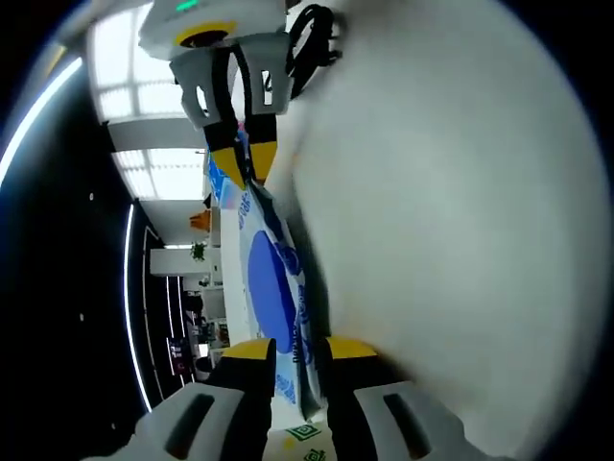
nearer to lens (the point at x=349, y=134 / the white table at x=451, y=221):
The white table at x=451, y=221.
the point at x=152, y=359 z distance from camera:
327 centimetres.
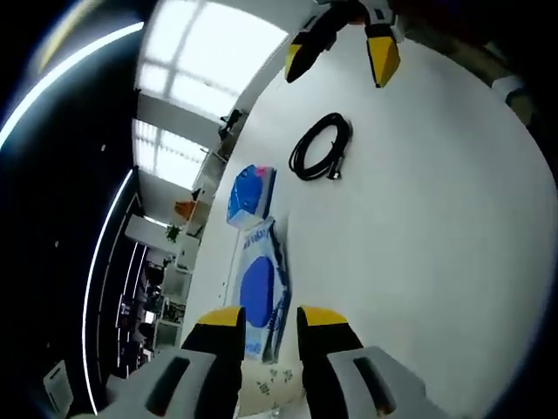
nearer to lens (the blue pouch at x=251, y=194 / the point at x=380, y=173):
The point at x=380, y=173.
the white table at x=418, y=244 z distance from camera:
12 centimetres.
